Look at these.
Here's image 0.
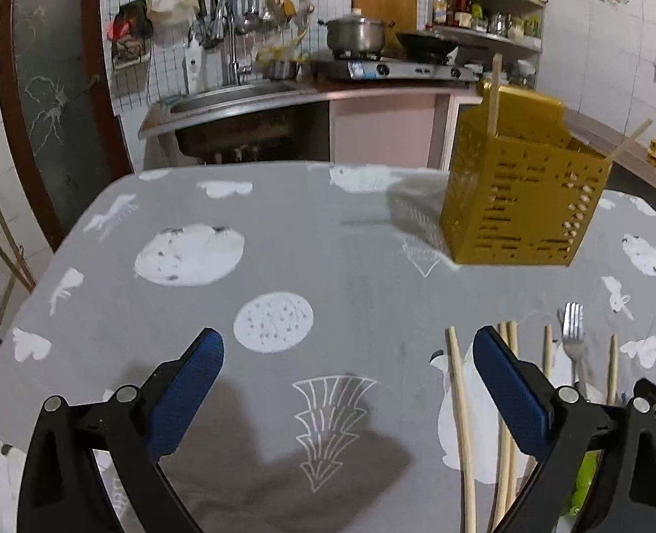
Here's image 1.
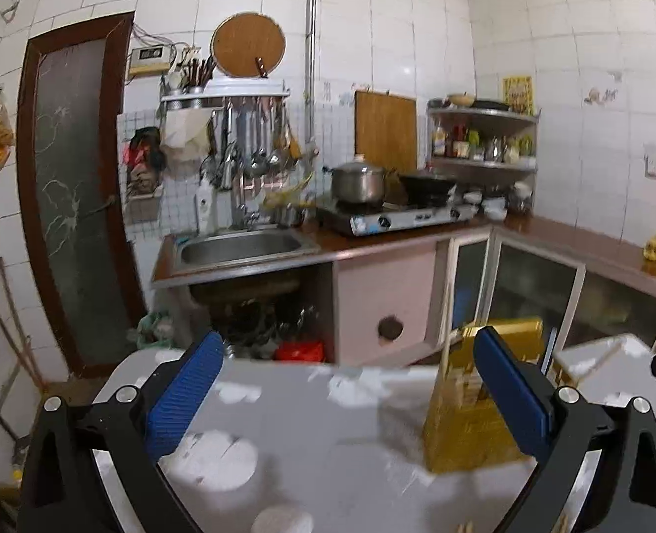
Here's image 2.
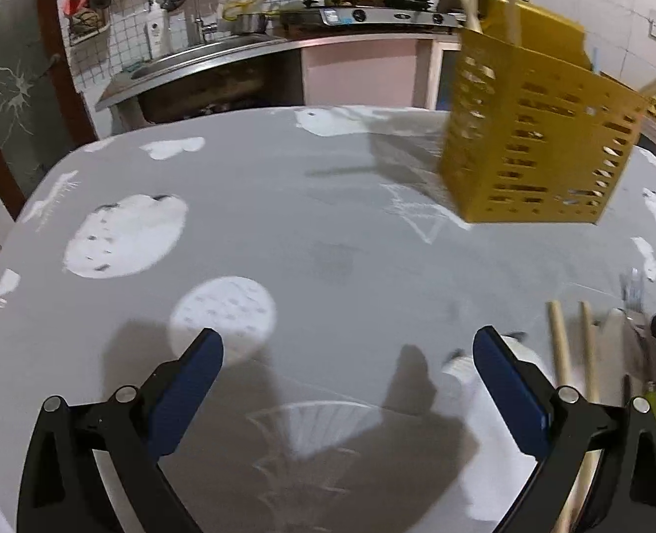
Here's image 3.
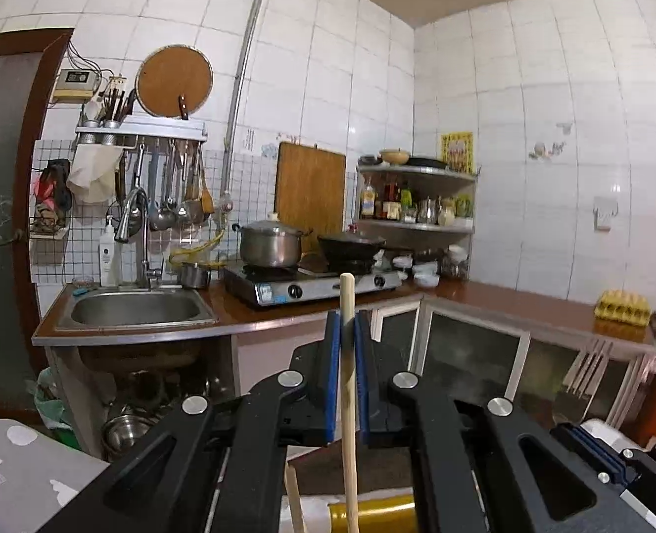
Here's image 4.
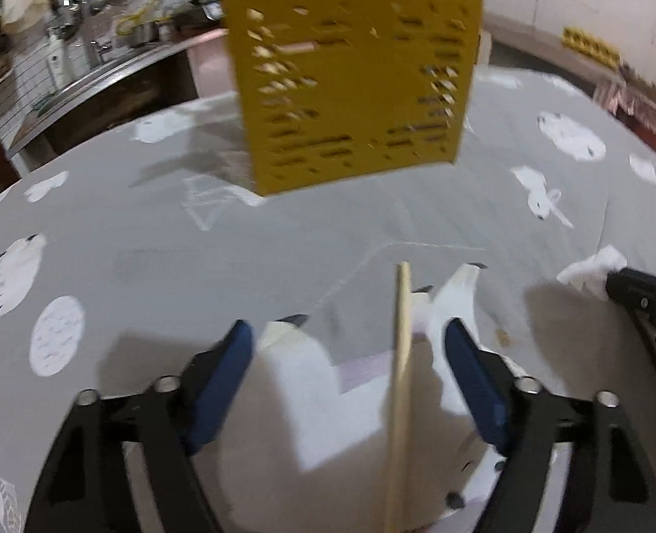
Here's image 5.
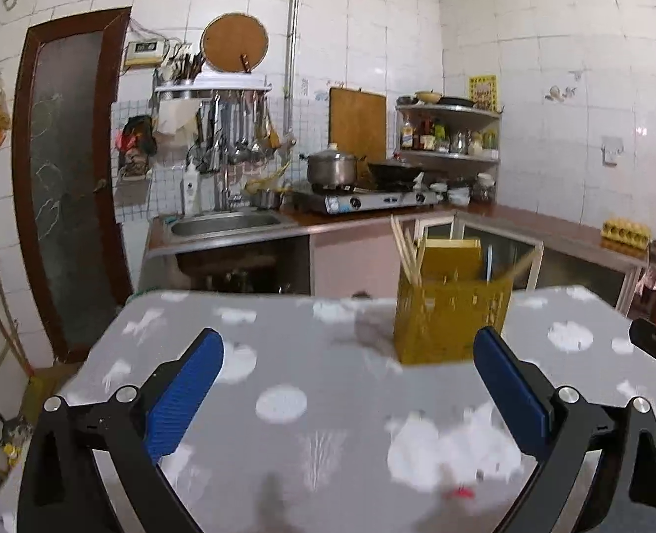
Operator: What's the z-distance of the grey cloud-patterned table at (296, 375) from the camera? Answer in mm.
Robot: 394mm.
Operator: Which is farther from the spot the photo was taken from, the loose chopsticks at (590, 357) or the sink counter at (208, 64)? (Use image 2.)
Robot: The sink counter.
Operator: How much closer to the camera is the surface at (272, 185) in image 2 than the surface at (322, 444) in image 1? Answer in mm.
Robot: 112mm.
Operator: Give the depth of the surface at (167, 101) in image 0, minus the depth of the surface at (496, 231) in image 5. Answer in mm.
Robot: -394mm.
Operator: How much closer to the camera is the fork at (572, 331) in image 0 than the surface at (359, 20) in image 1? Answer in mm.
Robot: 1129mm.
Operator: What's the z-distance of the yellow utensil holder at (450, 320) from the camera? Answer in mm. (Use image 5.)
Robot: 387mm.
